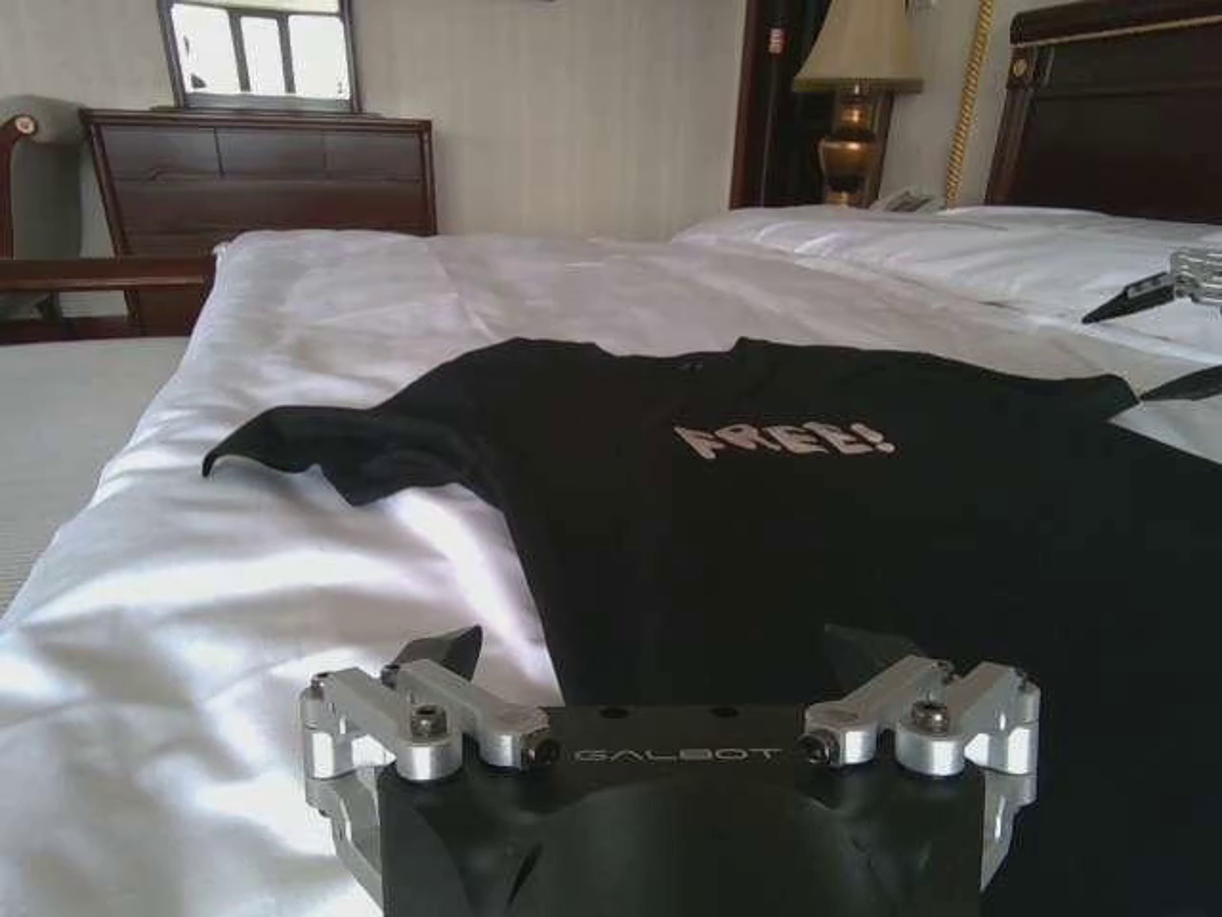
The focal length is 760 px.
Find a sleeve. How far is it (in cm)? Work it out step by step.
Location: (417, 440)
Opposite edges: (203, 471), (476, 429)
Apparent span = √((476 - 203)² + (471 - 429)²) = 276 px
Real span ≈ 16.8 cm
Distance from the camera = focal length × real span / apparent span = 760 × 16.8 / 276 = 46.3 cm
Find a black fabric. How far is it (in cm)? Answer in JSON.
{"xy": [961, 507], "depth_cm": 46.4}
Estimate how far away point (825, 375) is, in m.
0.700
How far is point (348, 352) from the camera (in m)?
0.718
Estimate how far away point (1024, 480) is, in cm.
49.8
